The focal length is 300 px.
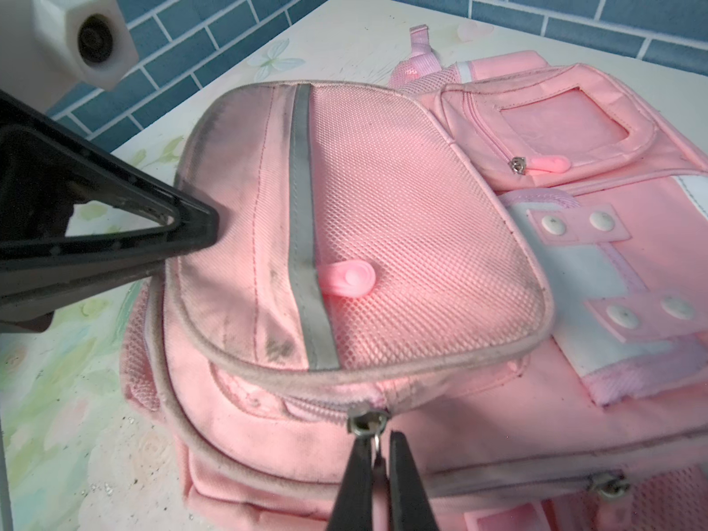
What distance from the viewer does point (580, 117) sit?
0.24 metres

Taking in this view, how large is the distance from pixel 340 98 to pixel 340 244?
135mm

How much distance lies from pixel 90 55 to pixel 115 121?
1.665 feet

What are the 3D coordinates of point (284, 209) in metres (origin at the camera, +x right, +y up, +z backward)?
(-0.031, 0.024, -0.142)

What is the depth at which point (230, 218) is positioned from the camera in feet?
0.46

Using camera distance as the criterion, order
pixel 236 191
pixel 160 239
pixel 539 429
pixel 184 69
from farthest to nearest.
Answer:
pixel 184 69
pixel 236 191
pixel 160 239
pixel 539 429

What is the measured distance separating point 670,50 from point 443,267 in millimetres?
443

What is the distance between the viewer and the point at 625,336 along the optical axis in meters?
0.12

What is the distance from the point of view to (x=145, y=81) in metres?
0.54

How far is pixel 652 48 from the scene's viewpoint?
0.33 meters

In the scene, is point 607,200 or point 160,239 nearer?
point 160,239

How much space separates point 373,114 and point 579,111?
0.18 meters

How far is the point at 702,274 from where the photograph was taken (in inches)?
5.76

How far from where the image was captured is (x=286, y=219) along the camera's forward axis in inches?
5.41

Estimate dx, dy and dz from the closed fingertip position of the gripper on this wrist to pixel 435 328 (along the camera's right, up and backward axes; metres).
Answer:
(0.023, 0.033, -0.011)

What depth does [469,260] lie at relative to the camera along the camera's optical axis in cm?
12.1

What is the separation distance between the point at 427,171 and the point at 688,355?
0.14 m

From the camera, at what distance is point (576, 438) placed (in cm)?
10.2

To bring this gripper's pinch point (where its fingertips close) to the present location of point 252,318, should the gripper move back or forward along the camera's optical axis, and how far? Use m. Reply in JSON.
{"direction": "forward", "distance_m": 0.021}

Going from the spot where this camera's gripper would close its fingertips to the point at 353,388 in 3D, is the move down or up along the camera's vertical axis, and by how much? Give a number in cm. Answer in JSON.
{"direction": "up", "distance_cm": 1.7}

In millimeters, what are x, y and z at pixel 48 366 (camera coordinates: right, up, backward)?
(-303, -94, -320)

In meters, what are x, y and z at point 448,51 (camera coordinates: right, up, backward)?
(0.133, 0.279, -0.419)

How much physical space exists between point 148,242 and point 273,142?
0.08 meters

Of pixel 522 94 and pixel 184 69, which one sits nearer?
pixel 522 94

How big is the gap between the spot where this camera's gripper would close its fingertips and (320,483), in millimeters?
31

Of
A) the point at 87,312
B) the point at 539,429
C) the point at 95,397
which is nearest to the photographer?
the point at 539,429

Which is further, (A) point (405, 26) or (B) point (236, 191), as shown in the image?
(A) point (405, 26)
